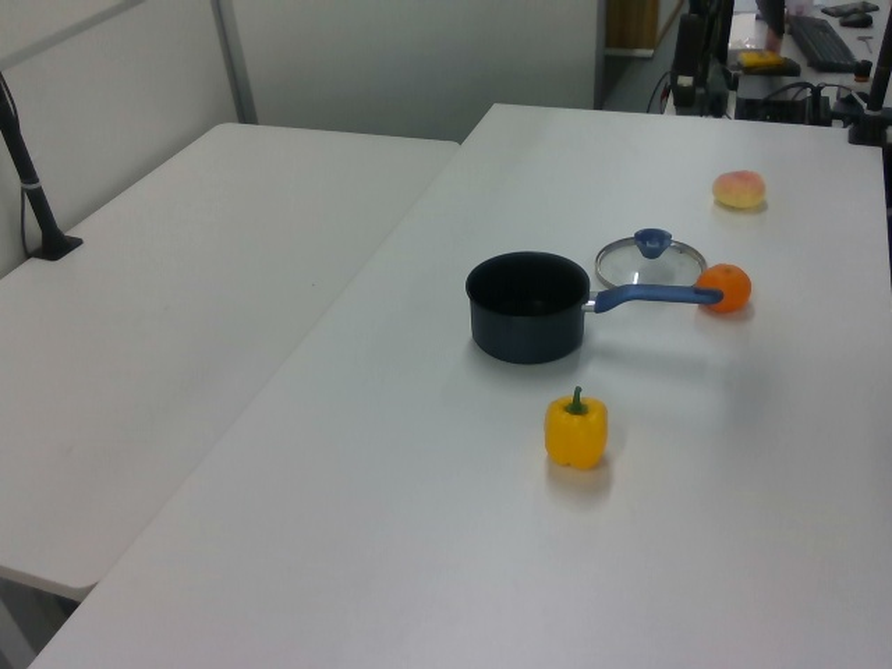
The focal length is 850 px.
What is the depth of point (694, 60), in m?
0.928
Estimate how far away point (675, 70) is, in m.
0.941
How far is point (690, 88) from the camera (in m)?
0.963
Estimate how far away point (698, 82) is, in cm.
105.1
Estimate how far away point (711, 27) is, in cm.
95.1
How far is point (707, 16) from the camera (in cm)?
93.6
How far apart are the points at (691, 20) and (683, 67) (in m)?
0.049
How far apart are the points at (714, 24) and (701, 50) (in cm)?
3.3
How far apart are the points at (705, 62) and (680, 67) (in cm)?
11.9
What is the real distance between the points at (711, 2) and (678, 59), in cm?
7.0
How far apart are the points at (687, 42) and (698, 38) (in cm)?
1.2
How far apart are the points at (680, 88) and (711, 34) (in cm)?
6.6
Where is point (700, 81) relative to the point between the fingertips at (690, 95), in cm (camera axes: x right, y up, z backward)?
2.0, 2.5, -2.9
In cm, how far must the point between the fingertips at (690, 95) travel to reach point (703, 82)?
4.4
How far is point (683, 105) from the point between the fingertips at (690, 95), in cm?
4.9
